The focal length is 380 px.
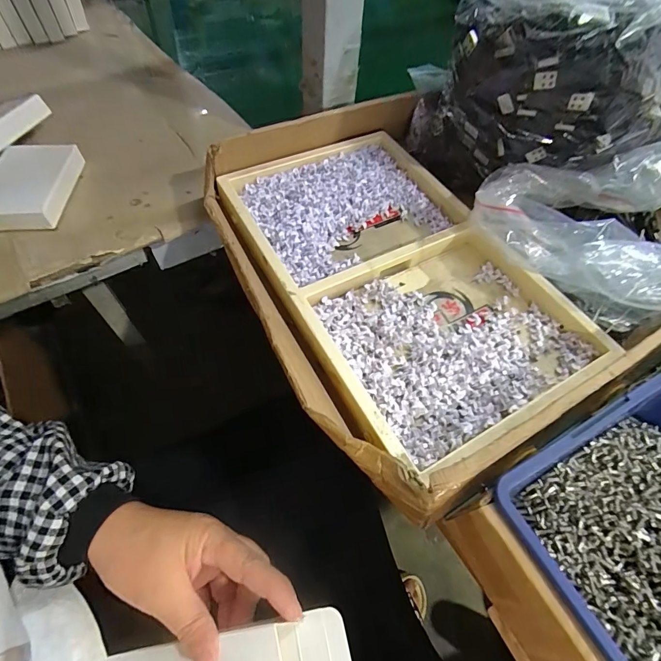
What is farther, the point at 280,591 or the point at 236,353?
the point at 236,353

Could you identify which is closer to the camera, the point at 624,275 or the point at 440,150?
the point at 624,275

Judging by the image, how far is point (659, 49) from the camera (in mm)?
274

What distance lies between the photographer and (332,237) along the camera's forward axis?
0.344 m

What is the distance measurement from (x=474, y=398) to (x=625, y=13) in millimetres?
268

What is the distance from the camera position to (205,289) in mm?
1223

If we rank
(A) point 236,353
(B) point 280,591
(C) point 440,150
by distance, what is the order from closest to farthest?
(B) point 280,591
(C) point 440,150
(A) point 236,353

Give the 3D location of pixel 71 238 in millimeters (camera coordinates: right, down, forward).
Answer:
(-245, -87, 355)

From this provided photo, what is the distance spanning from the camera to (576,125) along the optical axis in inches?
11.66

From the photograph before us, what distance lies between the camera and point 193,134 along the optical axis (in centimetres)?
51.7

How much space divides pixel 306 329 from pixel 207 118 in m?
0.402

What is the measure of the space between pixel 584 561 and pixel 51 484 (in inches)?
11.93

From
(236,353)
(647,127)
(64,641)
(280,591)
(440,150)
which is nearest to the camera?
(280,591)

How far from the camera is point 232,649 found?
0.733 ft

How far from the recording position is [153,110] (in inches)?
20.58

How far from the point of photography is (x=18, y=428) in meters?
0.277

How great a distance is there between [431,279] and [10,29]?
2.525ft

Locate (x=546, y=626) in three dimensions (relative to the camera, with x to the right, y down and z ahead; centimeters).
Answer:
(9.9, 13.7, 17.3)

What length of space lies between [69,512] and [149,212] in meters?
0.280

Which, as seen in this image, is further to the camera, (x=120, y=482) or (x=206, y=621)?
(x=120, y=482)

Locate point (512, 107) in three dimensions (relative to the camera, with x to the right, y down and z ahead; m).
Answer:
(0.150, -0.184, 0.310)

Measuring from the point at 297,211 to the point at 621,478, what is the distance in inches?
11.79

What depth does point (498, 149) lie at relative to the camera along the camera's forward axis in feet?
1.107
